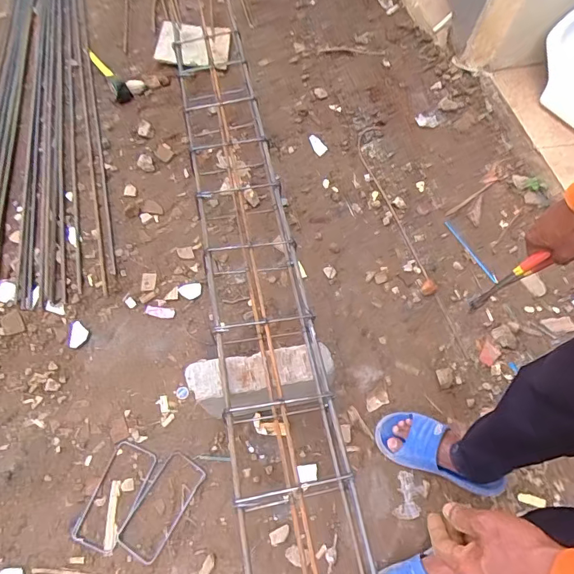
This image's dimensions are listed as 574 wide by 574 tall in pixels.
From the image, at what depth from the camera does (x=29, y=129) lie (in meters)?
1.271

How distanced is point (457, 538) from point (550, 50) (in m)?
1.512

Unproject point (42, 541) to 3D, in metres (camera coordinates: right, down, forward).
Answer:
(-0.475, 0.496, 0.852)

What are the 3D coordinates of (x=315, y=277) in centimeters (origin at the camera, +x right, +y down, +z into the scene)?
(7.7, -2.5, 116.9)

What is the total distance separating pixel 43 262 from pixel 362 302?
82.6 centimetres

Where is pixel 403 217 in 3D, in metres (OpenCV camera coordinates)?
(0.344, -0.204, 1.289)

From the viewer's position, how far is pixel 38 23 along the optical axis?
56.08 inches

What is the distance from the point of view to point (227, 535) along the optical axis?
0.878m

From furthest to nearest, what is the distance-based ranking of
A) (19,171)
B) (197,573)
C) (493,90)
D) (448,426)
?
(493,90) → (19,171) → (448,426) → (197,573)

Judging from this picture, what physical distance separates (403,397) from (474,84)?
3.855ft

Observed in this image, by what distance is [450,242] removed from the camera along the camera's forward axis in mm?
1264

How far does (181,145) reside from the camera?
133.5 centimetres

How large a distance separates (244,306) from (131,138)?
0.642 meters

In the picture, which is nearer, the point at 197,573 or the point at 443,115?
the point at 197,573

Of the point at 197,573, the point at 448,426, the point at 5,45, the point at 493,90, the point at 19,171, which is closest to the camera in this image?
the point at 197,573

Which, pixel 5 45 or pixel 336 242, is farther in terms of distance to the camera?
pixel 5 45

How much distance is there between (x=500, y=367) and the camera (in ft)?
3.609

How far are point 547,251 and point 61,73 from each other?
1476mm

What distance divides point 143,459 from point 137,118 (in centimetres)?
98.9

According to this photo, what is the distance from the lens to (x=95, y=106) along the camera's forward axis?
4.448 ft

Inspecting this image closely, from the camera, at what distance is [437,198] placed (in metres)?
1.338

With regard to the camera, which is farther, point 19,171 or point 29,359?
point 19,171

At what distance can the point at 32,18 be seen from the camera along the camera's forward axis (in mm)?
1425
